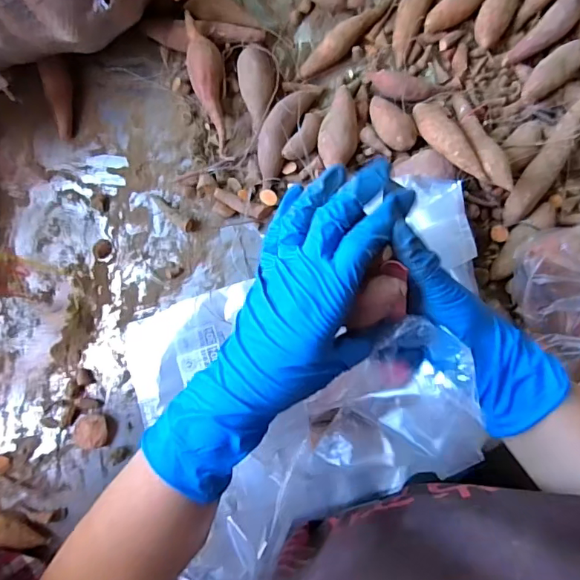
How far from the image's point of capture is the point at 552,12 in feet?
1.493

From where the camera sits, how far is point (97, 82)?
1.727 feet

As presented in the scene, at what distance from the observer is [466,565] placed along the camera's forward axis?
9.46 inches

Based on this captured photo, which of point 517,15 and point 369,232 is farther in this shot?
point 517,15

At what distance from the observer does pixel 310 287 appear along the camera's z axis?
27.5 centimetres

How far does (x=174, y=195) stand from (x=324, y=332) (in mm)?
295

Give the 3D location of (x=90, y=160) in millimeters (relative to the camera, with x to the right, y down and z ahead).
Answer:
(-209, -138, 521)

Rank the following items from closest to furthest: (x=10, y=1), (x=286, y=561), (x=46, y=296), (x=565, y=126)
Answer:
(x=286, y=561), (x=10, y=1), (x=565, y=126), (x=46, y=296)

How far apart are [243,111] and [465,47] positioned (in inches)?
9.78

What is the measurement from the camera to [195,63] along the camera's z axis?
1.568 ft

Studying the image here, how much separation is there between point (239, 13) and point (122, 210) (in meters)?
0.242

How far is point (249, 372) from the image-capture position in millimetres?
278

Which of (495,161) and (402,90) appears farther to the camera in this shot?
(402,90)

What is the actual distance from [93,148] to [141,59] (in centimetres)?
11.0

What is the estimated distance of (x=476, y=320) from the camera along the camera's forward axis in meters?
0.306

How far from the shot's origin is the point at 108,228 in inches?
20.03

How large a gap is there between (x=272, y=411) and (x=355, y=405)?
0.193 ft

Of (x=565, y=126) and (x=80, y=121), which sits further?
(x=80, y=121)

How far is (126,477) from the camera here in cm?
30.0

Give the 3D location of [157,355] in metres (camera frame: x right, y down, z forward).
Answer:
(-0.124, 0.060, 0.475)

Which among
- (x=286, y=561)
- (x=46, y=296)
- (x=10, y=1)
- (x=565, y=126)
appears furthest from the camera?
(x=46, y=296)

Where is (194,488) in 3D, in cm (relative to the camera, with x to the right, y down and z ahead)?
(-5.2, 11.0, 28.4)

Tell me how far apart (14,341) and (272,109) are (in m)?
0.344
